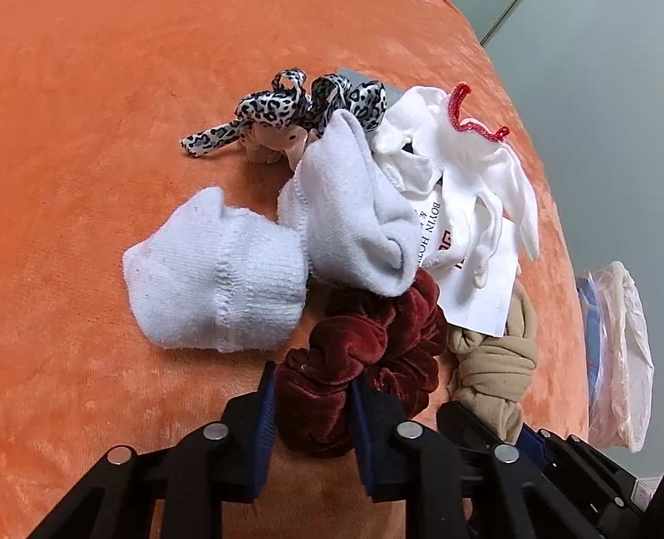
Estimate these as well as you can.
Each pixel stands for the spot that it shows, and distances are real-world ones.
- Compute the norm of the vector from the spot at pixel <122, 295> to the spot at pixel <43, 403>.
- 5.9 cm
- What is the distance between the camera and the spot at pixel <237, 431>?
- 7.7 cm
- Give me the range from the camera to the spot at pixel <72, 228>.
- 10.9 cm
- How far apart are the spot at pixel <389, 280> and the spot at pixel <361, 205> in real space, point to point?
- 2.5 cm
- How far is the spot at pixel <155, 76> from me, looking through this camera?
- 15.3 cm
